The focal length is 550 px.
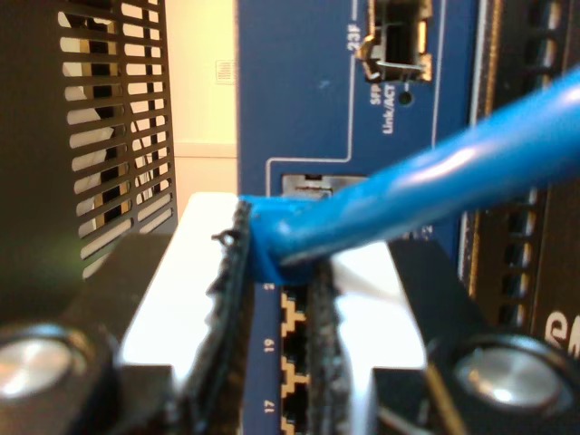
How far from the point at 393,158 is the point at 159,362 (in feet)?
0.20

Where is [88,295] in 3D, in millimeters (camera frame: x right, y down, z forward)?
(-28, 11, 76)

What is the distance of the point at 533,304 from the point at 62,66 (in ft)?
1.01

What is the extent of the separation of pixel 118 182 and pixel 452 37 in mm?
347

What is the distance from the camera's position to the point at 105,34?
0.38m

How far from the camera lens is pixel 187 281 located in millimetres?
79

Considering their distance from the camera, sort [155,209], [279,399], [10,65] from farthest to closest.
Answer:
[155,209] > [10,65] > [279,399]

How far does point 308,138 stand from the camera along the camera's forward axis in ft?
0.35

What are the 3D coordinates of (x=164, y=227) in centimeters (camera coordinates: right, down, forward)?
(-12.1, 1.0, 50.7)

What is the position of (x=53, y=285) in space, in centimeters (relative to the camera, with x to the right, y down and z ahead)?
(-14.4, 4.1, 33.0)

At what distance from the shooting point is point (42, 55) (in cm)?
30.5

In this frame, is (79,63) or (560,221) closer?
(560,221)

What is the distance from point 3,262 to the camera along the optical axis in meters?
0.28

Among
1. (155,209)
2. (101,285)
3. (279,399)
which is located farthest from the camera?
(155,209)

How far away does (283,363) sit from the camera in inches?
4.72

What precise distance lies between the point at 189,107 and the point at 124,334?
9.946ft

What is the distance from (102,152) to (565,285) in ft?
1.12

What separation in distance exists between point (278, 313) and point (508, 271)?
4.7 centimetres

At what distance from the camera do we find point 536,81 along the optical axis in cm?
8.9

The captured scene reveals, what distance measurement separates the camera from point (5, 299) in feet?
0.95

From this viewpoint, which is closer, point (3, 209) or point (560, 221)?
point (560, 221)

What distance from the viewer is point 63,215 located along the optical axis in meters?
0.34
